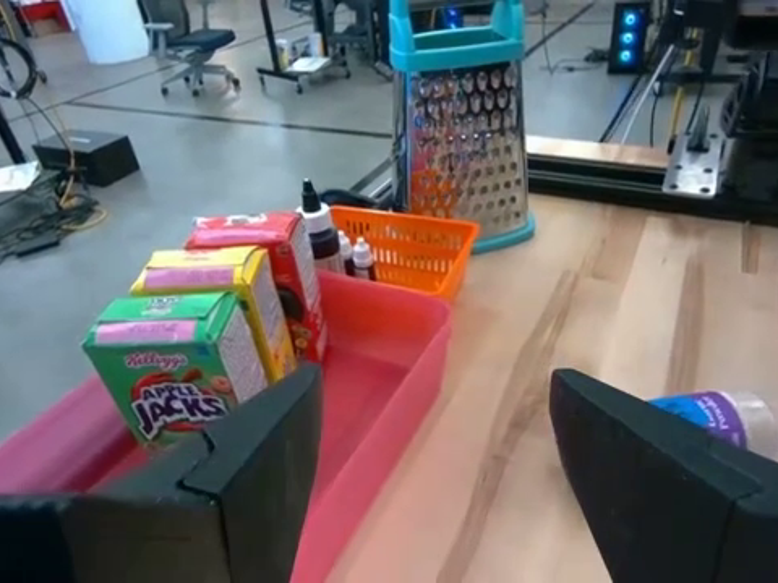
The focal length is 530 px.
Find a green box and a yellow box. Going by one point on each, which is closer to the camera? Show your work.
Green box: pixel (167, 345), depth ~ 26.4 cm
Yellow box: pixel (226, 269), depth ~ 30.2 cm
Depths: 26.4 < 30.2
Closer to the camera: green box
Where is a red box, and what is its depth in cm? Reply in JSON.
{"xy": [273, 232], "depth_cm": 33.9}
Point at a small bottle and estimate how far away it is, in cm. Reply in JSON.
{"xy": [362, 250], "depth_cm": 46.9}
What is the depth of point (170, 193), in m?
2.792
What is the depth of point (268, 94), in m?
4.064
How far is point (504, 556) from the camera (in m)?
0.282
